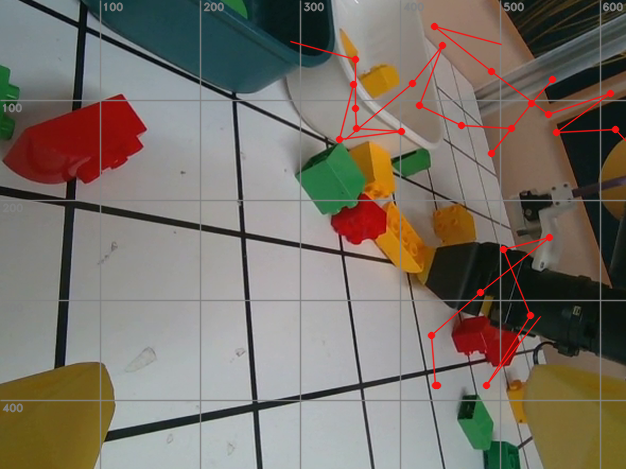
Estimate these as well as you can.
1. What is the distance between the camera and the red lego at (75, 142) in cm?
16.6 cm.
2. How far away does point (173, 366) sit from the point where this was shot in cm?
20.3 cm.
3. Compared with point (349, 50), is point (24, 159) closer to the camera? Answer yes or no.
Yes.
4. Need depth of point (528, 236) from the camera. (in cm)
37.1 cm.
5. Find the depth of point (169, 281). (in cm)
21.4 cm.
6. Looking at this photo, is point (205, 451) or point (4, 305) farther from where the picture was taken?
Point (205, 451).
